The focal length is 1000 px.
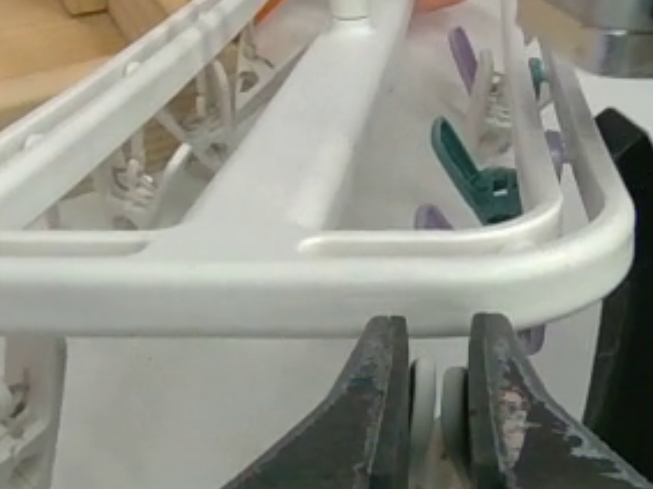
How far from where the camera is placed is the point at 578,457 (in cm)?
8.9

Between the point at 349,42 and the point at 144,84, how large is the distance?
5.2cm

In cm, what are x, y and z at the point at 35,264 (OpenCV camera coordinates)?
(-4.3, 0.3, 15.7)

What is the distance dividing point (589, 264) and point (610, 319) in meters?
0.106

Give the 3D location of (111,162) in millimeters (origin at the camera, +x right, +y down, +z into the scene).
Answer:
(-47, -19, 231)

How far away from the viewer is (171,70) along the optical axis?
24.9 cm

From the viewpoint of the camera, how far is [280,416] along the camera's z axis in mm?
347

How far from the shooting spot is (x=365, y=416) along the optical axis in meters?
0.103

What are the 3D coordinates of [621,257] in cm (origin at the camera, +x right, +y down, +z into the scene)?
(4.9, 0.2, 15.9)

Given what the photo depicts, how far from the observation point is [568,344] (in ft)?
1.246

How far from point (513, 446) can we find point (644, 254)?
160mm

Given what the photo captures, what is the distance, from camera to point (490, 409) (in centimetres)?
10.3

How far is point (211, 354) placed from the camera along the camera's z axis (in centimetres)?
36.1

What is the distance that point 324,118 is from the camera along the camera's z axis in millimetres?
209

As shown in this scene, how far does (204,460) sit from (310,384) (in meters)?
0.046

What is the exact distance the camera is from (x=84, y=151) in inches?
8.27
